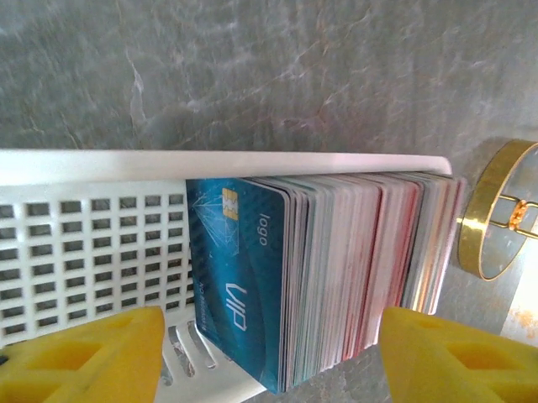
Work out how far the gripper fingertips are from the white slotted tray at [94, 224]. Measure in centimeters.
about 7.8 cm
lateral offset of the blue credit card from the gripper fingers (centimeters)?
1.3 cm to the left
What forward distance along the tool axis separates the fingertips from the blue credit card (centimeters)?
about 3.6 cm
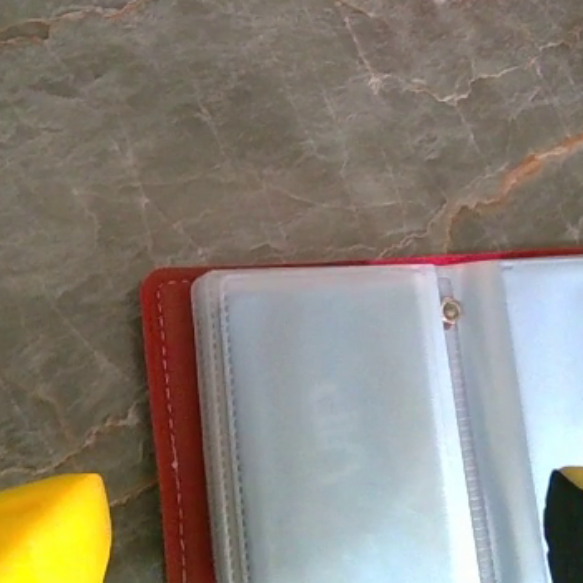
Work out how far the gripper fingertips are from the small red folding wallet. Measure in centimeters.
about 5.3 cm
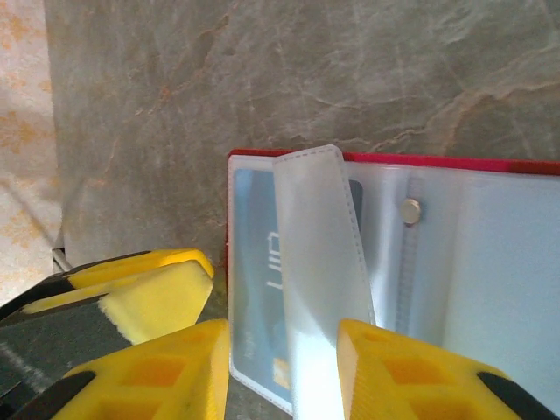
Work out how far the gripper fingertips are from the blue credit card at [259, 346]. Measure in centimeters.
about 4.4 cm
